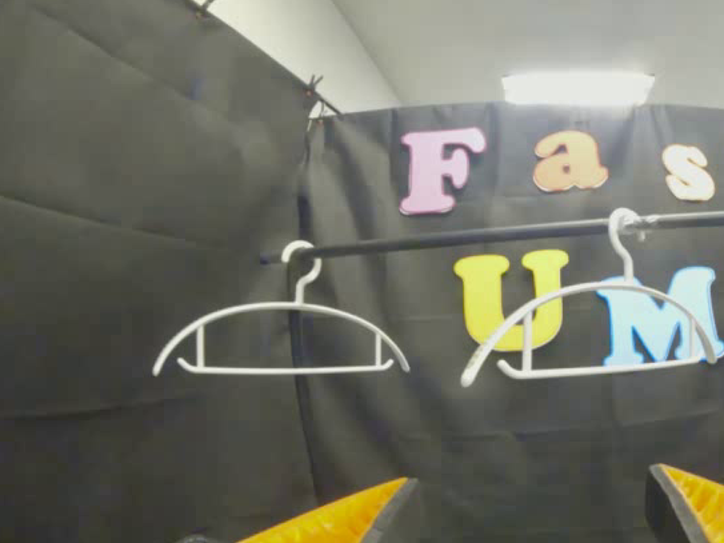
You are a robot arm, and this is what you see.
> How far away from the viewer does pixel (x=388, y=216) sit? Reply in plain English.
Maybe 1.40 meters.
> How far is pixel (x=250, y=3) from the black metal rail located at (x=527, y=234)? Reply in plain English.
That's roughly 1.86 meters.
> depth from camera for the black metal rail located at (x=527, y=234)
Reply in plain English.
Its depth is about 0.48 meters.
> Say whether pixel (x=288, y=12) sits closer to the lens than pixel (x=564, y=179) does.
nope
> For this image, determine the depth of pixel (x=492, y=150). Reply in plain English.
Its depth is about 1.32 meters.
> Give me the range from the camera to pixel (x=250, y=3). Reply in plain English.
Roughly 1.55 meters.
